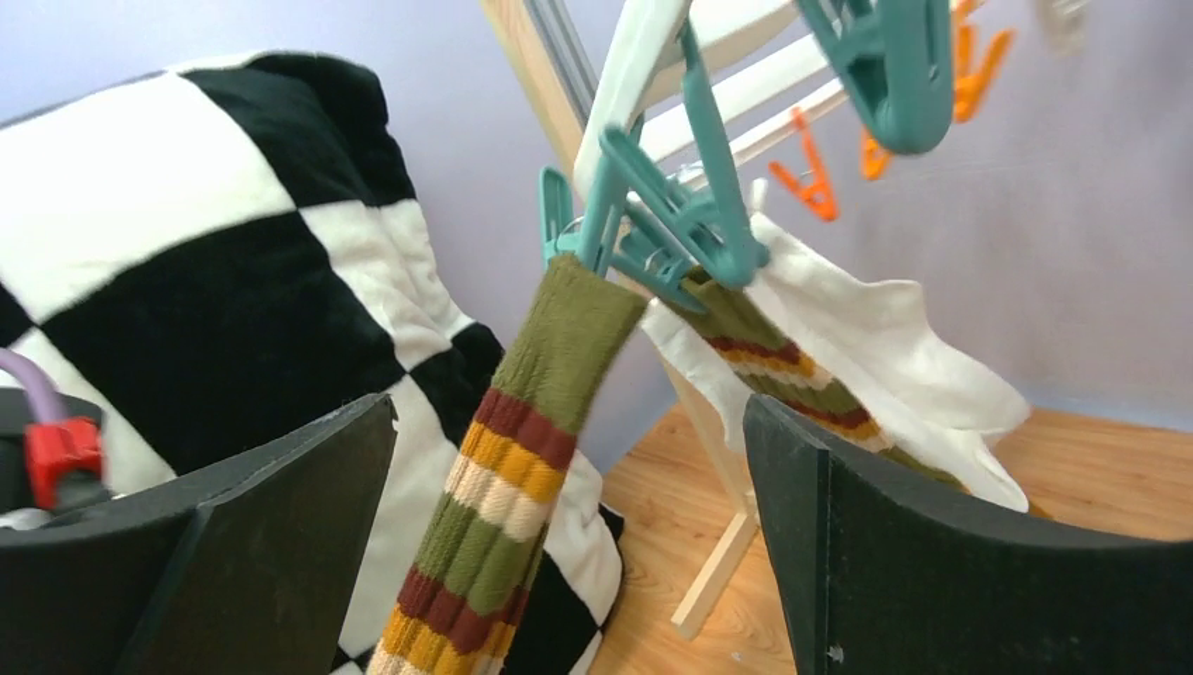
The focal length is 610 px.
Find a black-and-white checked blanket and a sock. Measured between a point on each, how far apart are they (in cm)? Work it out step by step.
Black-and-white checked blanket: pixel (225, 298), depth ≈ 38.4 cm
Sock: pixel (462, 598), depth ≈ 16.5 cm
Difference in the image plane ≈ 22.0 cm
Depth difference = 38.4 − 16.5 = 21.9 cm
Straight-line distance = √(difference in the image plane² + depth difference²) = √(22.0² + 21.9²) = 31.0 cm
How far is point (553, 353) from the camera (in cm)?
17.2
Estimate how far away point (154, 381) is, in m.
0.366
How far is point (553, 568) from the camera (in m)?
0.496
